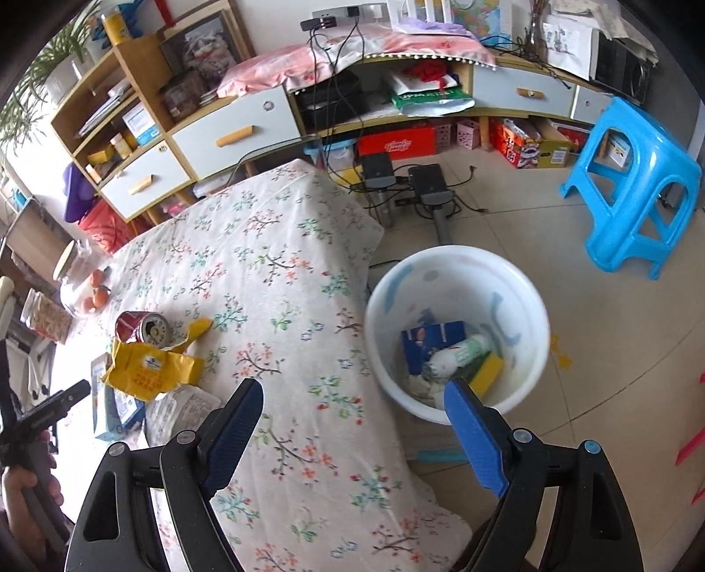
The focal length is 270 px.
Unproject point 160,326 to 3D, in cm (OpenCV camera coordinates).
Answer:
(-24.0, 2.1, 27.3)

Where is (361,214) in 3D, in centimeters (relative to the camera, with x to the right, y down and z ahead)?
(1.4, -17.8, 48.9)

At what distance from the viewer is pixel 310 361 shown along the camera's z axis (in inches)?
9.45

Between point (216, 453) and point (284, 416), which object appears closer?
point (216, 453)

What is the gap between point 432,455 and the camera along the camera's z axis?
0.342m

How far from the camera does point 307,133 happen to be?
2.253 ft

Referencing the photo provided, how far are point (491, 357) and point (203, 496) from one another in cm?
36.0

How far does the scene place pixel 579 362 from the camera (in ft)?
1.490

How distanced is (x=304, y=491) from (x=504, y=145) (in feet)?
3.715

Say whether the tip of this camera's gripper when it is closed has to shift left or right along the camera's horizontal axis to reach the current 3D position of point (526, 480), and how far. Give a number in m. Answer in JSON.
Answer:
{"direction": "right", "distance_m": 0.044}

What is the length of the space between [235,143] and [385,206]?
488 mm

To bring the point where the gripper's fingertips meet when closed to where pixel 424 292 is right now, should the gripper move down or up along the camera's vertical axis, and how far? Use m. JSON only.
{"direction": "up", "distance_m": 0.058}

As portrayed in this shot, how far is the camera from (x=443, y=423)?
209 millimetres

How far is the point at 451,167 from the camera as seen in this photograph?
807 mm

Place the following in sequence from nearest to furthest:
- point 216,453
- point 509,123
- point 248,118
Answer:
point 216,453 < point 248,118 < point 509,123

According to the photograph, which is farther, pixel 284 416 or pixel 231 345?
pixel 231 345

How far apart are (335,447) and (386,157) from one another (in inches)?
28.60

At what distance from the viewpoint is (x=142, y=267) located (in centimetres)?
37.1

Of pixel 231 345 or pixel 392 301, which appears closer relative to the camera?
pixel 231 345

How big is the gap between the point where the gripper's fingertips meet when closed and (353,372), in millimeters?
102

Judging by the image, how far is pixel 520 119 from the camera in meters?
0.680

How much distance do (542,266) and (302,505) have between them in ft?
2.367

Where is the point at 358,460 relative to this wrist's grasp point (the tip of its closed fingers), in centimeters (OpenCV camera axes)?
(0.3, 8.3, 6.2)

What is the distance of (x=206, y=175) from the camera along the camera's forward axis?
2.332ft

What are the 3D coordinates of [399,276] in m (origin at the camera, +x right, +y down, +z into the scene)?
(0.049, -0.035, 0.288)

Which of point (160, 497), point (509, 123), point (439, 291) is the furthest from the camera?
point (509, 123)

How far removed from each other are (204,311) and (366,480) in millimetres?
258
